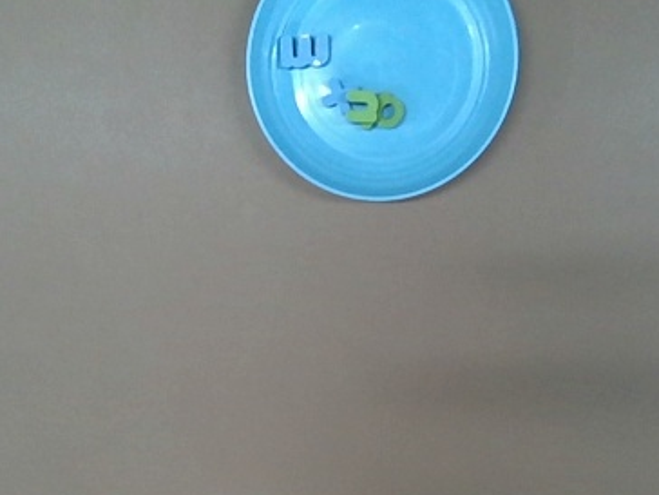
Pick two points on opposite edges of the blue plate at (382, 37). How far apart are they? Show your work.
True size ~ 19.9 cm
Edges: (247, 58), (516, 58)
Size in the image = 516 - 247 = 269 px
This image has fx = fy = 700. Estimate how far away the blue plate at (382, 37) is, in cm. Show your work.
Distance = focal length * true size / size in the image = 700 * 19.9 / 269 = 51.8 cm
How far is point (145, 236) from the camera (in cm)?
57.7
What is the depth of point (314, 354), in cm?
58.8
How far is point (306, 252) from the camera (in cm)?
57.1
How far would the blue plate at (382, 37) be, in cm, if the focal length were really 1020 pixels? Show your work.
Distance = focal length * true size / size in the image = 1020 * 19.9 / 269 = 75.5 cm
